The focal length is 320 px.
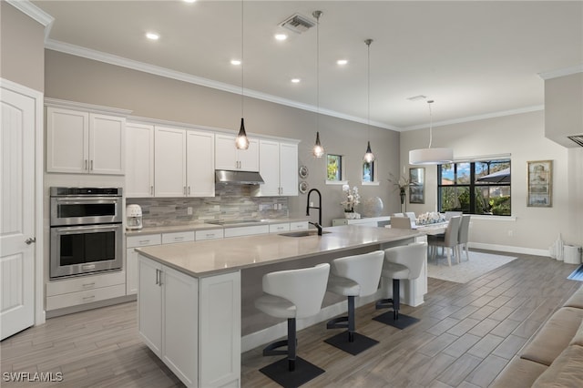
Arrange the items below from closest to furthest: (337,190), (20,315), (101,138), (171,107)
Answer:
(20,315), (101,138), (171,107), (337,190)

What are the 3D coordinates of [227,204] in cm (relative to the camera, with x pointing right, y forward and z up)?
(-112, 565, -18)

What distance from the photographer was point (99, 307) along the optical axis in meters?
3.95

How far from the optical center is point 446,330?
328 cm

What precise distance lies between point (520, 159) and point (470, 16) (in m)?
5.07

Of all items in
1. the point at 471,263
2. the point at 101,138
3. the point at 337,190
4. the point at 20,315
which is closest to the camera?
the point at 20,315

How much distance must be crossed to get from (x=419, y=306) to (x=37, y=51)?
16.9 feet

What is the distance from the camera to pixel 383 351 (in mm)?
2844

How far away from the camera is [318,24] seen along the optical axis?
3572 mm

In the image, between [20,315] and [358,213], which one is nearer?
[20,315]

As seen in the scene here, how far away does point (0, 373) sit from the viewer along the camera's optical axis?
2.51 meters

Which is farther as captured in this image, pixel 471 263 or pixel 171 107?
pixel 471 263

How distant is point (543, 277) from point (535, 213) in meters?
2.32

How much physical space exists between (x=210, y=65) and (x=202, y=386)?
412 cm

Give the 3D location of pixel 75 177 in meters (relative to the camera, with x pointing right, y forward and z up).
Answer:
(-2.53, 3.78, 0.20)

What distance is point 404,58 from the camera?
450 cm

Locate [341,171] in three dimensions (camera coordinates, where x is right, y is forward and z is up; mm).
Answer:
(1197, 7793, 538)

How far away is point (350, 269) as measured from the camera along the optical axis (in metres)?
2.84

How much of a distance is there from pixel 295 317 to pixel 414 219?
5.05 m

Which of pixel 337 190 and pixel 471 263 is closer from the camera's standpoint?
pixel 471 263

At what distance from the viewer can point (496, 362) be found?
265 cm

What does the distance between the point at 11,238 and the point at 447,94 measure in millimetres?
6819

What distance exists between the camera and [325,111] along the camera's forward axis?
7.34 metres
